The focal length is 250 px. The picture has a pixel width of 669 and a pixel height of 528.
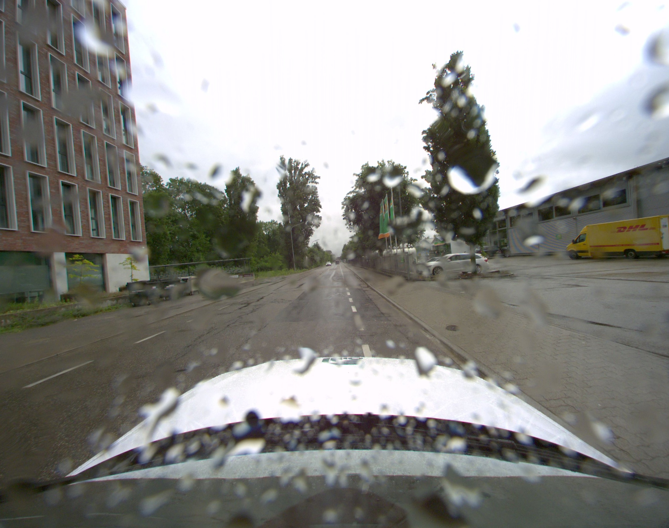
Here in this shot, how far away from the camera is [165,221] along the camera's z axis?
39636 millimetres

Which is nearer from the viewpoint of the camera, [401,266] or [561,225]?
[401,266]

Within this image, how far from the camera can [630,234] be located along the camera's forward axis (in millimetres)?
16498

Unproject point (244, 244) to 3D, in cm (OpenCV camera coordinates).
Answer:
(-2358, -435, 6219)

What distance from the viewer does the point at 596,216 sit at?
78.4 feet

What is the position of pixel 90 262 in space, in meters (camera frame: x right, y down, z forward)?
(-12.48, 0.01, 12.55)

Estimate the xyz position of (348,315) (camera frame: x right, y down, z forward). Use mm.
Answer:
(266, 1478, 7013)

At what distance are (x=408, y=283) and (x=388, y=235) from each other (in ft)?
32.1

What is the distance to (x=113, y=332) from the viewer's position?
726 centimetres

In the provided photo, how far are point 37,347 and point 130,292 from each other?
7796 mm

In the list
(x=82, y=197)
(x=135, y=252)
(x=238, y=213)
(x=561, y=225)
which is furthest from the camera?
(x=238, y=213)

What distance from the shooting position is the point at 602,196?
76.2ft

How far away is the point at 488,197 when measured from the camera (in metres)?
14.1

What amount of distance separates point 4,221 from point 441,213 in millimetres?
21954

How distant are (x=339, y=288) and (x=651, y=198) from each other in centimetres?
2579

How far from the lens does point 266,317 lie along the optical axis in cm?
718

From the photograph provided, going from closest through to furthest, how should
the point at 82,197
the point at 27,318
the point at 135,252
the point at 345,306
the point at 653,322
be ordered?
1. the point at 653,322
2. the point at 345,306
3. the point at 27,318
4. the point at 82,197
5. the point at 135,252

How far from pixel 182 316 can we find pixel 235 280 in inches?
1001

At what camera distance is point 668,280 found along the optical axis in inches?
334

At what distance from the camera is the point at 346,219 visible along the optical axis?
30441 millimetres

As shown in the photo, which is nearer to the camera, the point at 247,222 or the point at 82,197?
the point at 82,197

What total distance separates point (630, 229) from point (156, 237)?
180 feet

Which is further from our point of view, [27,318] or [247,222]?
[247,222]
